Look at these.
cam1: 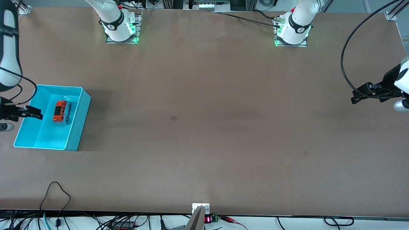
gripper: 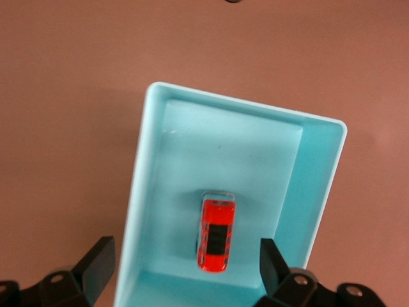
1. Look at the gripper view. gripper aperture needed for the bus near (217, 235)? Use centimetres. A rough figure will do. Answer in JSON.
{"result_cm": 5}
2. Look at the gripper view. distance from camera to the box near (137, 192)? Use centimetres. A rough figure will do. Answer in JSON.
{"result_cm": 32}
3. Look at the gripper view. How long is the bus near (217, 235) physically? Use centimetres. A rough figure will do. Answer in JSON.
{"result_cm": 12}
